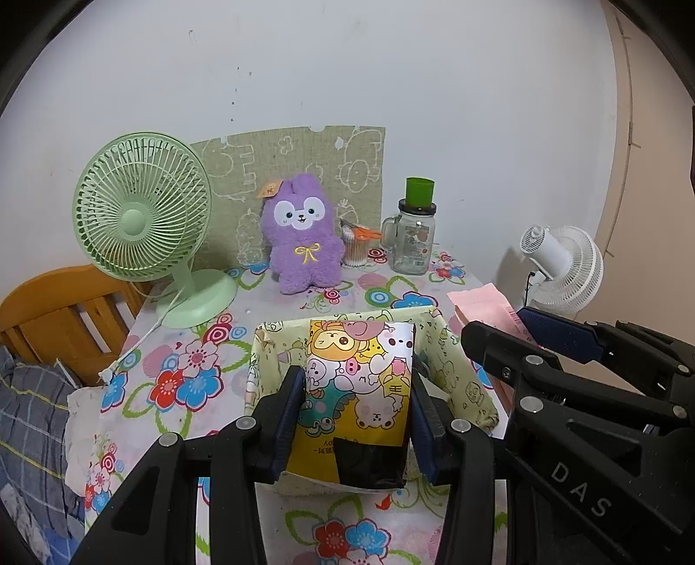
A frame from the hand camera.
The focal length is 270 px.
[request] Width of the purple plush please. Use centimeters.
[reply] My estimate is 11.9 cm.
[request] How far does the green desk fan located at (x=141, y=204) lie from the point of view of this shot in centimeters?
[reply] Looks like 23.1 cm.
[request] closer one? the purple plush / the white fan located at (x=565, y=254)
[reply] The purple plush, it seems.
